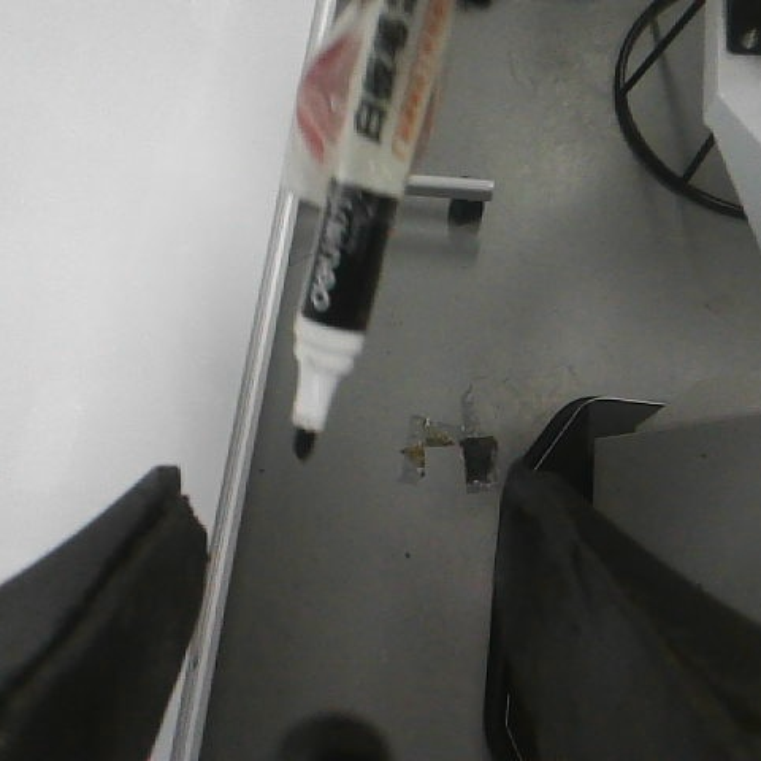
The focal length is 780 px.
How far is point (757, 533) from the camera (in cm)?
57.3
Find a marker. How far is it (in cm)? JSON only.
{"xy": [401, 54], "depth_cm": 15.2}
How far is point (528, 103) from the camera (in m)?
1.222
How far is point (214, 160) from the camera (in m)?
0.437
